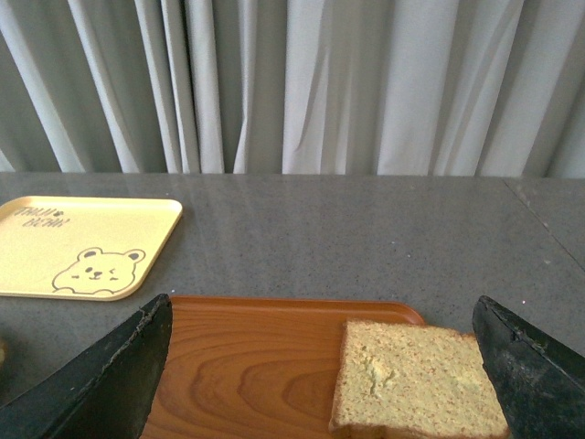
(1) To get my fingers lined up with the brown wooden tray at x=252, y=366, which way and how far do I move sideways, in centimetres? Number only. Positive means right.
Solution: -4.7
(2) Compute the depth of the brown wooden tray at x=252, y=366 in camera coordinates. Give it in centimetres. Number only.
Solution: 35.3
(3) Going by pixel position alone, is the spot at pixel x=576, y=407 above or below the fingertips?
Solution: below
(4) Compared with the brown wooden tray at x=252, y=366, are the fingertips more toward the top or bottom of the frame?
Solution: top
